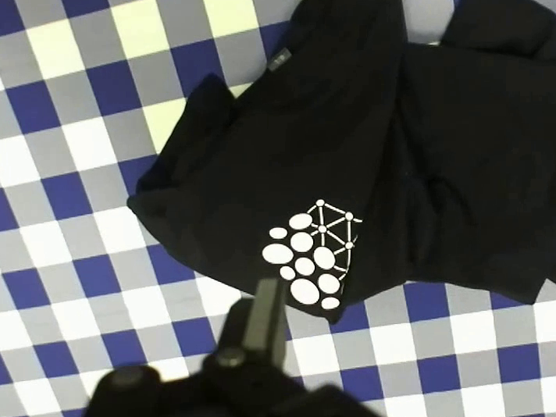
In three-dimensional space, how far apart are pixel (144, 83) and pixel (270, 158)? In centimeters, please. Somewhere around 14 cm.
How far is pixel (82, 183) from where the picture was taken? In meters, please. 0.58 m from the camera.
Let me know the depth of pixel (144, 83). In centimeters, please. I'd estimate 53 cm.
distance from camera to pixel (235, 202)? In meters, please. It's 0.52 m away.
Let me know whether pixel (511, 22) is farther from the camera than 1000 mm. nope
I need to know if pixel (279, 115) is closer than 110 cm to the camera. yep
